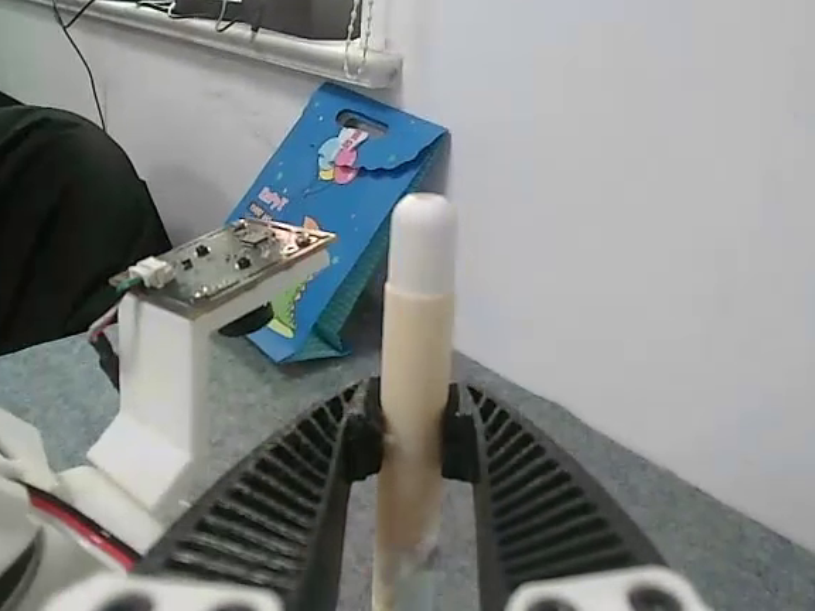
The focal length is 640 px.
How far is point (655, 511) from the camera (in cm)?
47.0
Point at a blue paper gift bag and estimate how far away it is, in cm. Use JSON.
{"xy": [337, 215], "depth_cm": 59.7}
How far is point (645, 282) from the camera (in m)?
0.486
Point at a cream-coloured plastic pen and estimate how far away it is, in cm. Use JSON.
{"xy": [416, 342], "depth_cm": 11.7}
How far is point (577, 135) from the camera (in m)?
0.498
